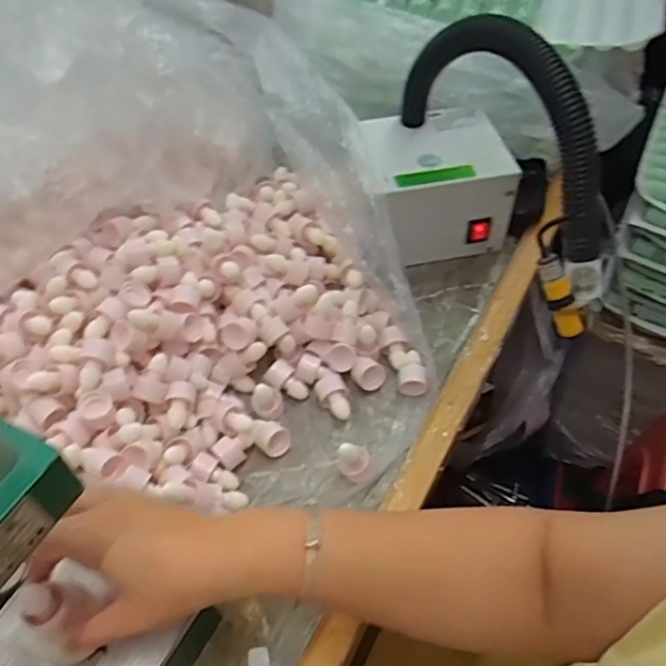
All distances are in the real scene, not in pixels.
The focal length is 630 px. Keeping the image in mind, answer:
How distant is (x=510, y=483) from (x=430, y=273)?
0.700m

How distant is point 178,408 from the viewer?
526 mm

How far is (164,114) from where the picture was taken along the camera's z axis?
53.4 centimetres

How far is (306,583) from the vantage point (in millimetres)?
358

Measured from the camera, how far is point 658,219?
29.82 inches

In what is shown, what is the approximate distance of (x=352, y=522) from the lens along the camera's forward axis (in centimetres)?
37.6

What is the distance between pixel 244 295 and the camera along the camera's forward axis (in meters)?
0.597

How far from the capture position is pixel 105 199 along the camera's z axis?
0.598 metres

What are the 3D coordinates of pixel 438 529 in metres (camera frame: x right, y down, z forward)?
(0.064, 0.120, 0.378)

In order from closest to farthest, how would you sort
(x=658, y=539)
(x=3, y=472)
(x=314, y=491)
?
(x=3, y=472)
(x=658, y=539)
(x=314, y=491)

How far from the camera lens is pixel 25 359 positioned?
0.510 m

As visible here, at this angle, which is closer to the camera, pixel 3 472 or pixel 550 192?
pixel 3 472

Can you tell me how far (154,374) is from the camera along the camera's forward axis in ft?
1.724

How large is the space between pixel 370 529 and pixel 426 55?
431mm

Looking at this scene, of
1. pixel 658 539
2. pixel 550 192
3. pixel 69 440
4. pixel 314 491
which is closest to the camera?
pixel 658 539

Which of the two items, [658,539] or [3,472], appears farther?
[658,539]

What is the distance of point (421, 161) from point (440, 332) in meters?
0.170

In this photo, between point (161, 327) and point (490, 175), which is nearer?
point (161, 327)

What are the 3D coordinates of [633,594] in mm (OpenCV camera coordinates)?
(156, 136, 323)

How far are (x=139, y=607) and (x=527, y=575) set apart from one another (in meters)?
0.222

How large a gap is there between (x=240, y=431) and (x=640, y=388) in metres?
0.693

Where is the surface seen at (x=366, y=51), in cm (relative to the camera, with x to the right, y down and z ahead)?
(3.6, -30.4, 70.1)

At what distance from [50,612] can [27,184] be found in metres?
0.333
